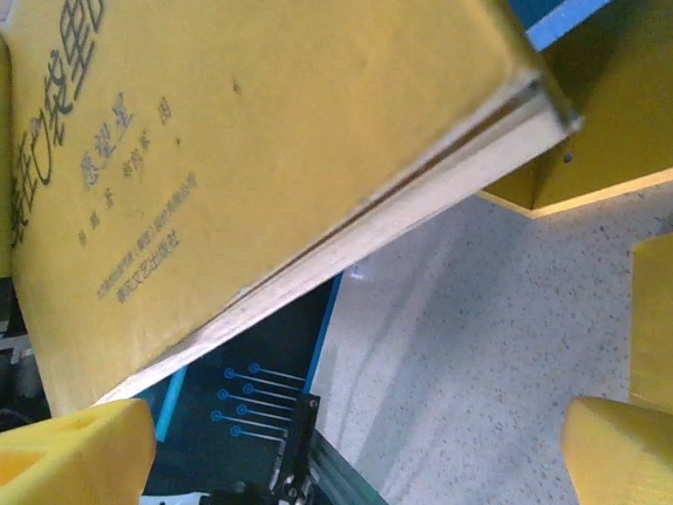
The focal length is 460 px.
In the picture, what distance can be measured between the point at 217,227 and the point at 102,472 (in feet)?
0.16

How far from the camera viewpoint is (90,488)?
0.243 feet

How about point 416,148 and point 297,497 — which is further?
point 297,497

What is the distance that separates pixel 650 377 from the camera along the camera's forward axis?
225 millimetres

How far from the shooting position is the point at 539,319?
1.067ft

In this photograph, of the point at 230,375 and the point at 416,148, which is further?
the point at 230,375

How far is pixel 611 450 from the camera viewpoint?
75 millimetres

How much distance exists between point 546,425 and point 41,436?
0.967ft

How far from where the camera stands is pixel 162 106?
0.07 meters

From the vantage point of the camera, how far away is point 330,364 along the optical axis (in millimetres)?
710

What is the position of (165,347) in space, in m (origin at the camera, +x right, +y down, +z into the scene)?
(-0.028, 0.016, 0.076)

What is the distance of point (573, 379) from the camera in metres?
0.28

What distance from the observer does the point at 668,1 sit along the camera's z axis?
0.29 m

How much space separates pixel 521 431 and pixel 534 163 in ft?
0.67

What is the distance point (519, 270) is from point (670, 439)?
30.9cm

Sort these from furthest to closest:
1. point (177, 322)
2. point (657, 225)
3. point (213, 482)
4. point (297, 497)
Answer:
point (213, 482)
point (297, 497)
point (657, 225)
point (177, 322)

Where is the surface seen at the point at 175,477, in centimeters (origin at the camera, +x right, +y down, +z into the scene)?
(-26.4, 36.9, 75.4)

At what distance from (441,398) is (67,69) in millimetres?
388

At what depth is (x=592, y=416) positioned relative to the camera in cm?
8.1

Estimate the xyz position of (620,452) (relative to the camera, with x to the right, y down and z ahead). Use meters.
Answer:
(0.046, 0.033, 0.073)

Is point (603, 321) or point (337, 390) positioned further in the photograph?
point (337, 390)

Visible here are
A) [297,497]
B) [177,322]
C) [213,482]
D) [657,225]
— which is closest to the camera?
[177,322]

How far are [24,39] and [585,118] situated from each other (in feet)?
1.12
